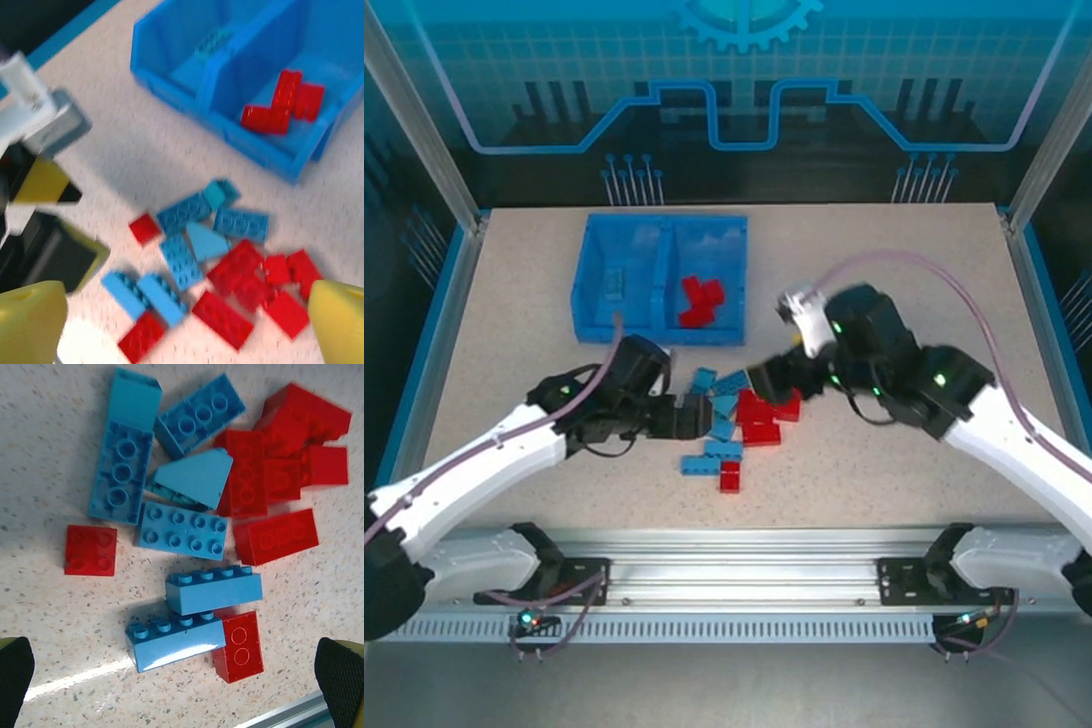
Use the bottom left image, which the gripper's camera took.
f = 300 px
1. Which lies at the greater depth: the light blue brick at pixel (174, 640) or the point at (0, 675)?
light blue brick at pixel (174, 640)
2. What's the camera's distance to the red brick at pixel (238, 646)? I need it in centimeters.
22.0
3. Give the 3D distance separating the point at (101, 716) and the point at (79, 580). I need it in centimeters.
9.9
